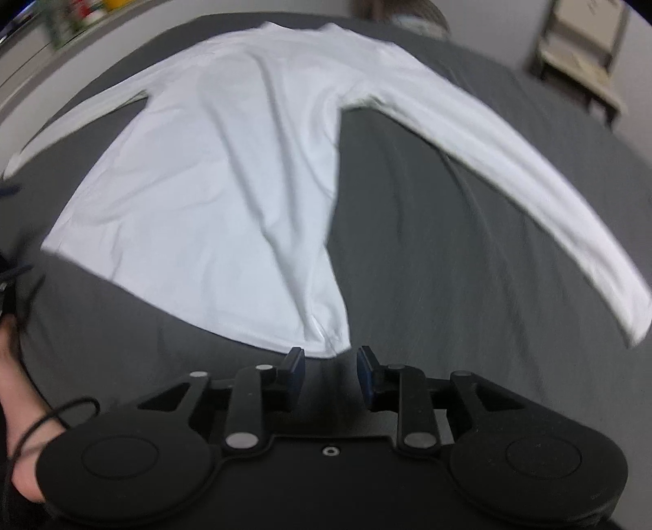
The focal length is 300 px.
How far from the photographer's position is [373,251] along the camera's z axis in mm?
236

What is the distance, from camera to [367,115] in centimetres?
31.2

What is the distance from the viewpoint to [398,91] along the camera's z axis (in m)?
0.333

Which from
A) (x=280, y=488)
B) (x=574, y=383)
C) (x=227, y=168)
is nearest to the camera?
(x=280, y=488)

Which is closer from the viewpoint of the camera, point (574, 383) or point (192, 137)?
point (574, 383)

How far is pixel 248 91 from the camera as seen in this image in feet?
1.112

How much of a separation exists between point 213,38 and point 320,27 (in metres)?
0.226

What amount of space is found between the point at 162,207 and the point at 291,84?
238 mm

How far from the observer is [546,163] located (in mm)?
278

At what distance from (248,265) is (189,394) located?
0.163 metres

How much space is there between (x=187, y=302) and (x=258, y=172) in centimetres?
13.9

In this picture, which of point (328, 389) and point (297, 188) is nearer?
point (328, 389)

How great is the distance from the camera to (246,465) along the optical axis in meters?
0.050

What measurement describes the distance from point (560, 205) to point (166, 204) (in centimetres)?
40.9

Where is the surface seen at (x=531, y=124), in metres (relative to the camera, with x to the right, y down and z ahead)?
(0.290, -0.225, 0.323)

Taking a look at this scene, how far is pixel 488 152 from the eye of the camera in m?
0.279

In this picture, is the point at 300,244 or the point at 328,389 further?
the point at 300,244

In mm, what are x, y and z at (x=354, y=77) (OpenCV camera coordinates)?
(32, -280, 349)

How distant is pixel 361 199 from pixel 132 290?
215 mm

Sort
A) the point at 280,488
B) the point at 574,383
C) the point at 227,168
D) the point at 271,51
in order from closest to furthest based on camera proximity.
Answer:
the point at 280,488 < the point at 574,383 < the point at 227,168 < the point at 271,51

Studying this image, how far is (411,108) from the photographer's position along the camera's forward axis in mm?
311

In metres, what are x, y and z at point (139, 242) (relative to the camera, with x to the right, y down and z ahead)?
(-0.175, -0.035, 0.237)

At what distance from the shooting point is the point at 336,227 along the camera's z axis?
24.6 cm
